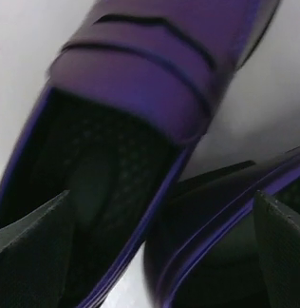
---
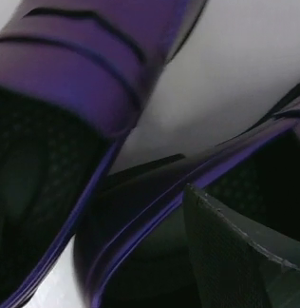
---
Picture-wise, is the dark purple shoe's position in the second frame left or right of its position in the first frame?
left

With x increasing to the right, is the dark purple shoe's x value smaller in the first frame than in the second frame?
no

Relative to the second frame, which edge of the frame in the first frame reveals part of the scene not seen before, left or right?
left

